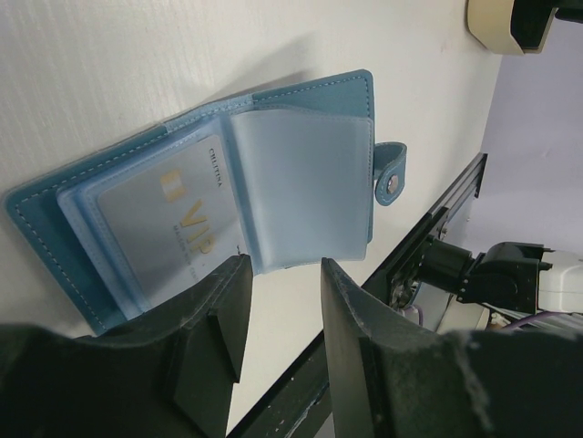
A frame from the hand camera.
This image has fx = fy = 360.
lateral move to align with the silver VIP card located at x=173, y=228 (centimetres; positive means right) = -4.4
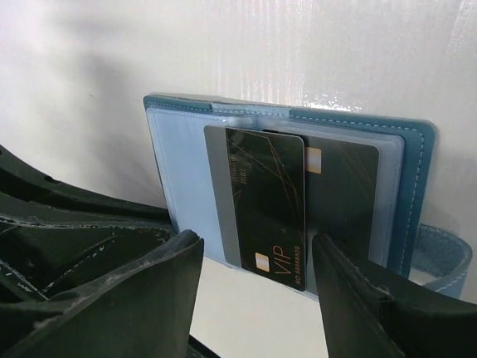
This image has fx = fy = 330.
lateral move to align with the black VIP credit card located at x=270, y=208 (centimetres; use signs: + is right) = 0.6
